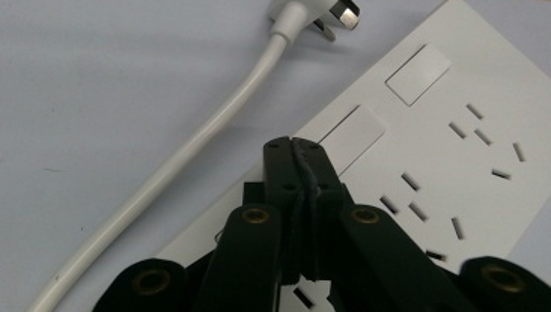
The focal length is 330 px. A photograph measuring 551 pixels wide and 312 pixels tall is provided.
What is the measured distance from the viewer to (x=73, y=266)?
109mm

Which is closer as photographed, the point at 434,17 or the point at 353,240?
the point at 353,240

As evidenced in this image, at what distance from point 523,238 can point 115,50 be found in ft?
0.658

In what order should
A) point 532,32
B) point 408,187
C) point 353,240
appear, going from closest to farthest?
point 353,240
point 408,187
point 532,32

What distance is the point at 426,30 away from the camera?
14.2cm

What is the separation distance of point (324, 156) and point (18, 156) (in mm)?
119

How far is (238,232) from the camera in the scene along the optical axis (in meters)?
0.067

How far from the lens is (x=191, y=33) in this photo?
15.3cm

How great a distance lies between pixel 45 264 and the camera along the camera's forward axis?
0.378 ft

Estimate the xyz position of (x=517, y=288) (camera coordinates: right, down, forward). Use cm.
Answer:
(4.2, 2.3, 5.6)

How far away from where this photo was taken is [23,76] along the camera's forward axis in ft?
0.440

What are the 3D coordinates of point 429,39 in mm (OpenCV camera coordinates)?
(65, -49, 140)

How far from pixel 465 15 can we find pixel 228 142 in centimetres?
11.9

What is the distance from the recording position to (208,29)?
0.507ft

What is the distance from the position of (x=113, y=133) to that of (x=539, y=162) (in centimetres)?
17.2

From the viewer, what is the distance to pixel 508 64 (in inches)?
5.62

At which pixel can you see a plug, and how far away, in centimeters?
[309, 11], 13.8 centimeters

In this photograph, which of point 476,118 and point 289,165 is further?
point 476,118
